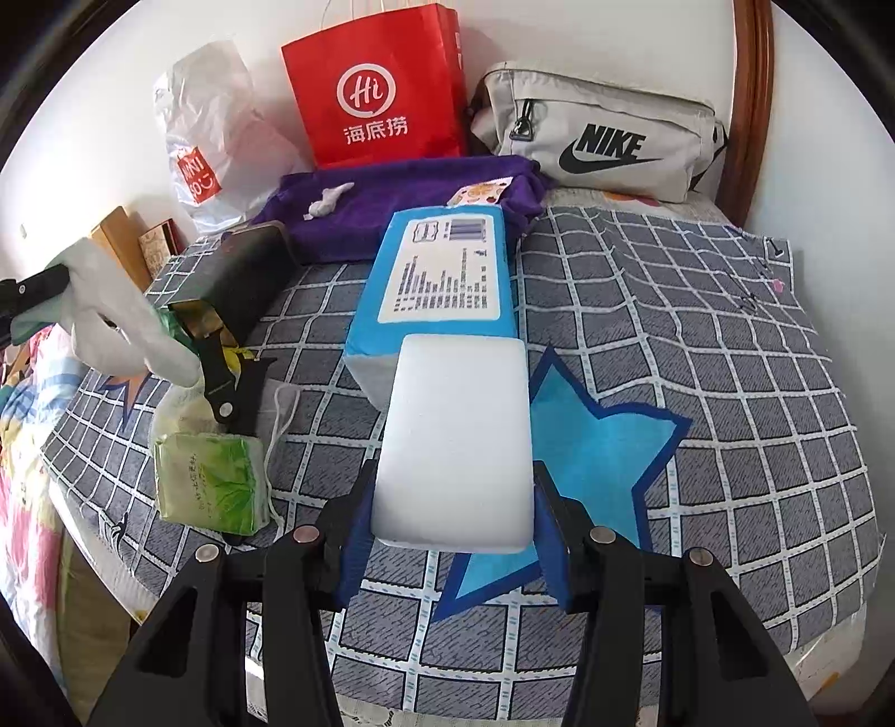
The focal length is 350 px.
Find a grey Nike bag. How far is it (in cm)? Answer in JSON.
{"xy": [599, 140], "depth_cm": 32.8}
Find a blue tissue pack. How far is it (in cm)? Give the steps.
Location: (442, 280)
Opposite edges: (354, 315), (512, 293)
Apparent size = sqrt((512 - 354)**2 + (315 - 293)**2) = 160 px
Actual size ~ 8.7 cm
Distance = focal length * actual size / apparent size = 350 * 8.7 / 160 = 19.0 cm
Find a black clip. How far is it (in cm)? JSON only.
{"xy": [230, 381], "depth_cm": 20.8}
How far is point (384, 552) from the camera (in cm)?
15.7
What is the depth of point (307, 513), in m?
0.171
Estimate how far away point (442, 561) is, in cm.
15.1
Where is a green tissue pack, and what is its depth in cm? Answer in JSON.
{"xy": [210, 481], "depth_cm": 15.2}
